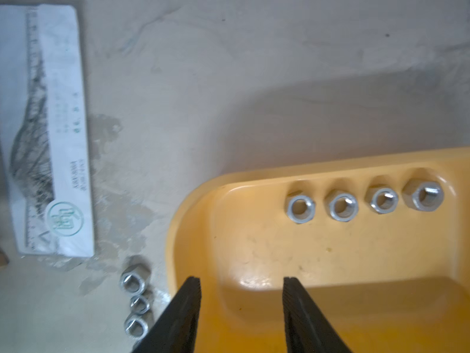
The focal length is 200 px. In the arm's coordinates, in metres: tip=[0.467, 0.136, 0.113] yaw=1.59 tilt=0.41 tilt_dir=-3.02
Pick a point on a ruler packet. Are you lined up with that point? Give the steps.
Ruler packet: pixel (49, 132)
Where the gripper would land: (247, 229)
Gap right in the picture ≈ -0.181 m
Gap up in the picture ≈ 0.081 m
Picture right, in the arm's axes = (cos(yaw), sin(yaw)) = (cos(1.59), sin(1.59)) = (-0.019, 1.000)
Picture up, in the arm's axes = (-sin(yaw), cos(yaw)) = (-1.000, -0.019)
Move = gap right × picture right + gap up × picture up = -0.181 × (-0.019, 1.000) + 0.081 × (-1.000, -0.019) = (-0.078, -0.183) m
Target = tip + move = (0.467, 0.136) + (-0.078, -0.183) = (0.389, -0.047) m
Length of the move = √((-0.078)² + (-0.183)²) = 0.199 m
Lined up (within 0.02 m)? 0.199 ≥ 0.02, so no
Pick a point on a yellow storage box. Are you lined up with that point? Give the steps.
Yellow storage box: pixel (330, 247)
Where the gripper would land: (247, 229)
Gap right in the picture ≈ 0.078 m
Gap up in the picture ≈ -0.013 m
Picture right, in the arm's axes = (cos(yaw), sin(yaw)) = (cos(1.59), sin(1.59)) = (-0.019, 1.000)
Picture up, in the arm's axes = (-sin(yaw), cos(yaw)) = (-1.000, -0.019)
Move = gap right × picture right + gap up × picture up = 0.078 × (-0.019, 1.000) + (-0.013) × (-1.000, -0.019) = (0.012, 0.078) m
Target = tip + move = (0.467, 0.136) + (0.012, 0.078) = (0.479, 0.214) m
Length of the move = √(0.012² + 0.078²) = 0.079 m
Lined up (within 0.02 m)? 0.079 ≥ 0.02, so no
